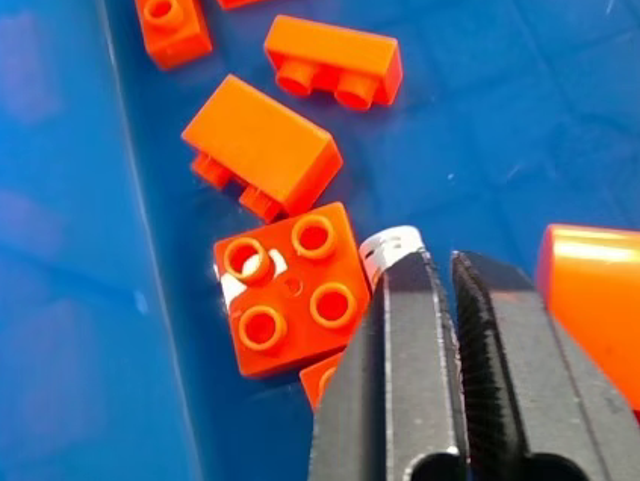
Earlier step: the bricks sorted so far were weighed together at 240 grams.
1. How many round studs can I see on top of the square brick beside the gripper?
There are four round studs on top of that brick.
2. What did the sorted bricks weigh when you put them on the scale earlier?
240 grams
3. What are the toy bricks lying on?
A shiny blue surface, like a tray
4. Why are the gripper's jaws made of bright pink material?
The gripper's jaws aren't pink; they are dark grey.
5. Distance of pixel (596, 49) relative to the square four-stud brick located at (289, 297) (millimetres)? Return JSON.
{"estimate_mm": 98}
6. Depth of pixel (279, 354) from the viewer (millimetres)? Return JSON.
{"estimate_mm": 127}
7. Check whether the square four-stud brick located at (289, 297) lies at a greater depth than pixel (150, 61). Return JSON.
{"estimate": false}
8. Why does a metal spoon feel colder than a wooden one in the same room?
Metal conducts heat away from your hand faster than wood does.
